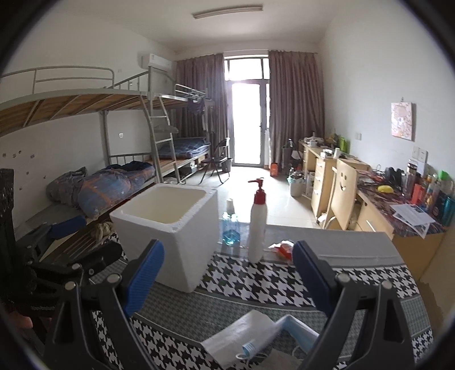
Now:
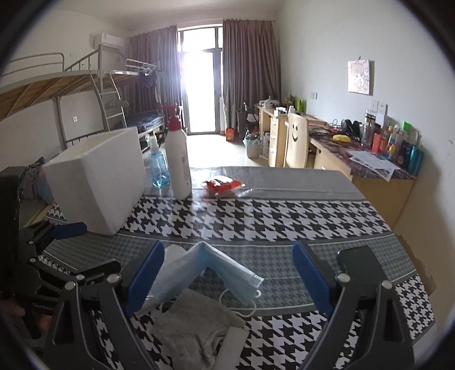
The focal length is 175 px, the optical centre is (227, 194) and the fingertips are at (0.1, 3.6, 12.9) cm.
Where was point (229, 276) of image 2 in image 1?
[305, 339]
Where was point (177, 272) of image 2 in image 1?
[269, 338]
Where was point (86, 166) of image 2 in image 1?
[178, 240]
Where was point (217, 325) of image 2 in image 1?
out of view
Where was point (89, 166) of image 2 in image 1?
[181, 240]
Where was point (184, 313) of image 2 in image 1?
[270, 367]
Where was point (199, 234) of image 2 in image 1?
[275, 300]
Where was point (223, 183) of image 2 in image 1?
[292, 250]
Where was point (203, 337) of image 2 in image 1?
out of view
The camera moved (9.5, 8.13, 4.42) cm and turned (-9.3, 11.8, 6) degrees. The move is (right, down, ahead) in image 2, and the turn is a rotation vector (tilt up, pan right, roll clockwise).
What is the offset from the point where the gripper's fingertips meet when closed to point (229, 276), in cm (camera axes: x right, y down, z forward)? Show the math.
Same point in image 1: (305, 339)
Lens distortion: too large to triangulate
Depth ~ 18.9 cm
Right of the camera ~ 0.2 cm
Down from the camera ~ 9.7 cm
From the fingertips = (right, down, depth) - fingertips = (0.2, 9.7, 18.9) - (0.1, 3.6, 12.9) = (0.1, 6.1, 6.0) cm
Would the fingertips close on that exact spot? no
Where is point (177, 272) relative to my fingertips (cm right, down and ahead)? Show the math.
Same point in image 1: (269, 338)
Lens distortion: too large to triangulate
Depth ~ 18.2 cm
Right of the camera ~ -5.8 cm
Down from the camera ~ 9.1 cm
From the fingertips = (right, down, depth) - fingertips = (-5.8, 9.1, 18.2) - (0.1, 3.6, 12.9) = (-5.9, 5.5, 5.3) cm
Would the fingertips close on that exact spot? no
